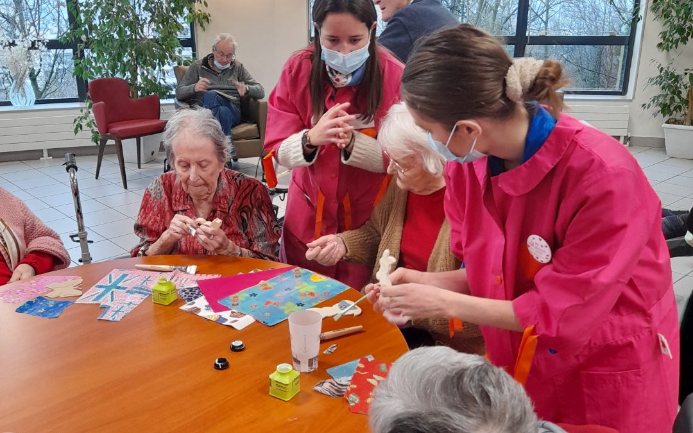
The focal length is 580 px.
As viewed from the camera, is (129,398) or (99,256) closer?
(129,398)

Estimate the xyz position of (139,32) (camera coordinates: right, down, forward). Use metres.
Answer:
(-2.40, -2.13, 6.67)

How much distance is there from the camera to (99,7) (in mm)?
6461

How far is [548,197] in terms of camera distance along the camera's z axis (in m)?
1.27

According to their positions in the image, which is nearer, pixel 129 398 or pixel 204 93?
pixel 129 398

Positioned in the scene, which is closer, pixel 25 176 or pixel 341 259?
pixel 341 259

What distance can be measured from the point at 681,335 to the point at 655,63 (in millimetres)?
6861

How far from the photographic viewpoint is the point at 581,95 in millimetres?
8000

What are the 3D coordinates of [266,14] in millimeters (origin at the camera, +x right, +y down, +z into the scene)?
(-1071, -2709, 7715)

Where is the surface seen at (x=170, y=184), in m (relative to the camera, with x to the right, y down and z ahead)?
(-0.74, -0.14, 2.43)

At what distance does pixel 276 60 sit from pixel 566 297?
721cm

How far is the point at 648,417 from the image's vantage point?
1.33 meters

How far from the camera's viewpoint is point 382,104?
226cm

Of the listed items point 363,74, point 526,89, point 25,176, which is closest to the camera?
point 526,89

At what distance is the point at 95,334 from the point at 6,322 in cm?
31

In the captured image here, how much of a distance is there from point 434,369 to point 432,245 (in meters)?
1.32

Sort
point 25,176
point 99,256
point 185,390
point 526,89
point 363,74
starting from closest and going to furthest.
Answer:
point 526,89 < point 185,390 < point 363,74 < point 99,256 < point 25,176

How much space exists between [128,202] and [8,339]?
409cm

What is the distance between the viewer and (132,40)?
21.6 ft

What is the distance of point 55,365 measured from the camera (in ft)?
5.07

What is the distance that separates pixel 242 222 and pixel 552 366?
4.78 ft

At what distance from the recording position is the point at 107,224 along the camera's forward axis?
491 cm

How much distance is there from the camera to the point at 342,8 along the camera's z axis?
2.05 metres
